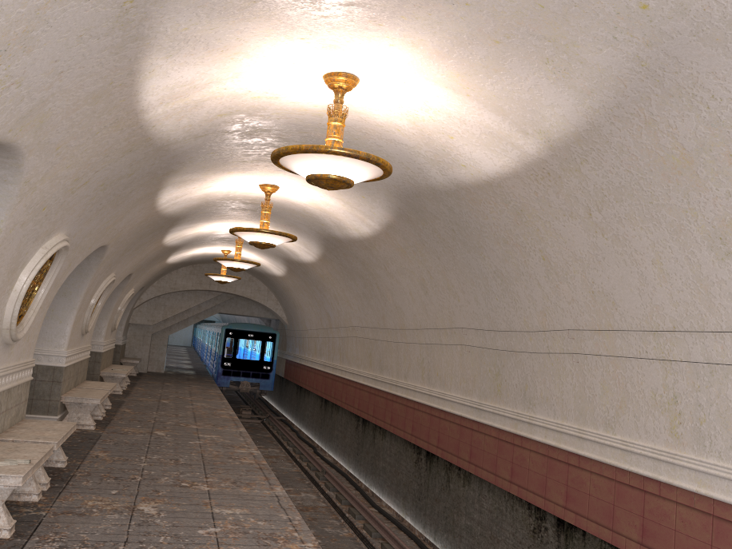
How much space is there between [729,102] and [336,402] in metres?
14.1

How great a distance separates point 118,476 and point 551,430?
4.97 meters

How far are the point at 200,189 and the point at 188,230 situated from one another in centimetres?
447

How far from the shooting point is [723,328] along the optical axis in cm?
504

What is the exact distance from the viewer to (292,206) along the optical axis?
11.8 m

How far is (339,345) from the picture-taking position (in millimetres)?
17370

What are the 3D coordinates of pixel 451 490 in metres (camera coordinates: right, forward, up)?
(1.22, 10.09, -3.06)

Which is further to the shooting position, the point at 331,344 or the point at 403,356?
the point at 331,344

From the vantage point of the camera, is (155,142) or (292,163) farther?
(155,142)

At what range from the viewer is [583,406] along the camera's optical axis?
6.92 m

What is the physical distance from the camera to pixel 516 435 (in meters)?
8.21

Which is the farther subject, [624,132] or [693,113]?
[624,132]

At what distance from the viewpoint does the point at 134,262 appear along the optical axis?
14712 mm

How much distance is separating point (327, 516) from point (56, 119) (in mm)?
9118

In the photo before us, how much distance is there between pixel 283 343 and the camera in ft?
87.9

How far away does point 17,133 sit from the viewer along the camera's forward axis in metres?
4.36

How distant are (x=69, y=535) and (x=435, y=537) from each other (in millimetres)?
5952

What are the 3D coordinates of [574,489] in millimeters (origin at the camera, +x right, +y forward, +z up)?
(2038, 6960, -2104)

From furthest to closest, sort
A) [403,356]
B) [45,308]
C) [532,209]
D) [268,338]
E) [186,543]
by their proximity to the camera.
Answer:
[268,338]
[403,356]
[45,308]
[532,209]
[186,543]

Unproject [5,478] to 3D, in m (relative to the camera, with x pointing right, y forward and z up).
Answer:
(-2.89, 5.72, -1.63)

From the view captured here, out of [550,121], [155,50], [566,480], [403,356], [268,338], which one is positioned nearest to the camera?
[155,50]

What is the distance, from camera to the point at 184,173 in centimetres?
885

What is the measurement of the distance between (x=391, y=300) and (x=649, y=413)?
6.73 meters
